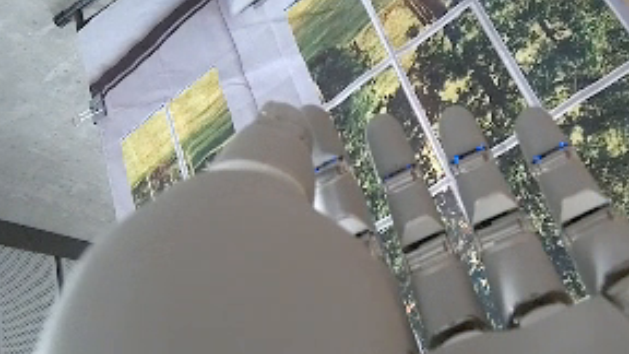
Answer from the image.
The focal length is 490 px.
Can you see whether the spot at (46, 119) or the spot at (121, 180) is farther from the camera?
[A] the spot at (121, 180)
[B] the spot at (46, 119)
[B] the spot at (46, 119)
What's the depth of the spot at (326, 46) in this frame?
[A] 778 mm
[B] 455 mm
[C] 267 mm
[A] 778 mm
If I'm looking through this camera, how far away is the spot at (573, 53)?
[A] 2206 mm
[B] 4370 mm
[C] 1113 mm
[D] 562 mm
[D] 562 mm
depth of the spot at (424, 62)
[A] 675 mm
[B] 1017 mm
[A] 675 mm
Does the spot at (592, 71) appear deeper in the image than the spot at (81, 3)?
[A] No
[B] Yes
[A] No
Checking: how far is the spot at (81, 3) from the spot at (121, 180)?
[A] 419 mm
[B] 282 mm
[A] 419 mm
